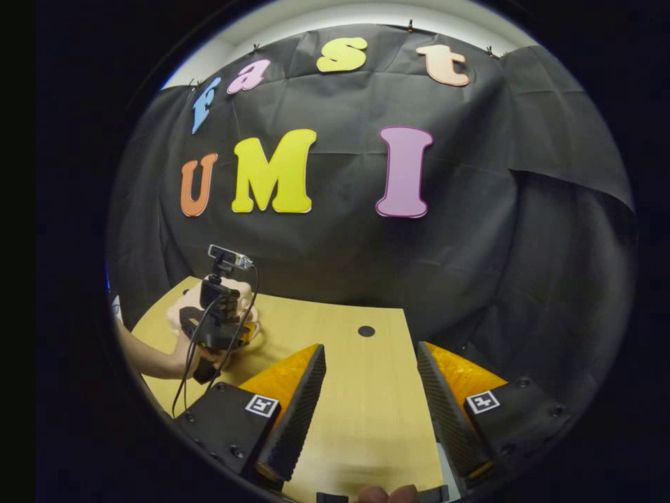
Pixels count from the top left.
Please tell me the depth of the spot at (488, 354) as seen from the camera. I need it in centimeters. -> About 74.5 cm from the camera.
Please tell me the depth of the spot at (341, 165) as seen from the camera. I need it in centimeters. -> About 67.6 cm from the camera.
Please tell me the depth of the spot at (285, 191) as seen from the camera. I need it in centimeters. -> About 73.3 cm from the camera.
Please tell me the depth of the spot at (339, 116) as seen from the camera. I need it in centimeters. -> About 63.2 cm from the camera.
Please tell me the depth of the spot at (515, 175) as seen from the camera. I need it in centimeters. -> About 61.2 cm from the camera.
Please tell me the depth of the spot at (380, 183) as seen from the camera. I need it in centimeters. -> About 66.8 cm from the camera.
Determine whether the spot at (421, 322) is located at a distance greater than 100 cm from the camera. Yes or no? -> no
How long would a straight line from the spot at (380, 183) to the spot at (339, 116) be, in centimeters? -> Approximately 29.7 cm.
